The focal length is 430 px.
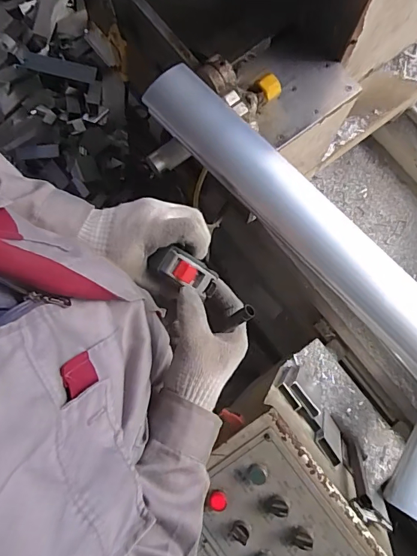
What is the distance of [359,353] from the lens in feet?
3.298

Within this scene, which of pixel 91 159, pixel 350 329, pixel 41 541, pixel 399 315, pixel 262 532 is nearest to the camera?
pixel 41 541

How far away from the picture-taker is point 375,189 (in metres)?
1.143

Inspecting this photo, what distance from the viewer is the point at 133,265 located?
46.9 centimetres

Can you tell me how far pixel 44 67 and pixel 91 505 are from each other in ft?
4.698

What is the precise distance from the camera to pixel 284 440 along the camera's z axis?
0.645 m

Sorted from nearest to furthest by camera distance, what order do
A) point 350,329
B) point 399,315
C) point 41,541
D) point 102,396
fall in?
point 41,541 → point 102,396 → point 399,315 → point 350,329

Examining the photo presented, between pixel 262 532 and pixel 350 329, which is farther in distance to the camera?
pixel 350 329

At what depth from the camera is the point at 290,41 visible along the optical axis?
0.714 m

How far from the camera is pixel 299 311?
1.263 metres

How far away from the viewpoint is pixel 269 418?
0.651m

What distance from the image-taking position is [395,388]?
989 millimetres

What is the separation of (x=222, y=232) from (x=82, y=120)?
0.542 meters

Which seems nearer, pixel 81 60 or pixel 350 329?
pixel 350 329

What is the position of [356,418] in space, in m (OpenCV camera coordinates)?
(0.344, 0.327, 1.003)

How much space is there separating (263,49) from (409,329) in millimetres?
506

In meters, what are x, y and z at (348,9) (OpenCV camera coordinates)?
(0.203, -0.390, 0.625)

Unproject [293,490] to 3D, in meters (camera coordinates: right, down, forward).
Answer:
(0.127, 0.315, 0.639)

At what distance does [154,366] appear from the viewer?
0.554 meters

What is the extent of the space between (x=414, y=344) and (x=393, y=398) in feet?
1.735

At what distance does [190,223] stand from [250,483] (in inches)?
16.71

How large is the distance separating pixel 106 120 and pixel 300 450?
109.9 centimetres
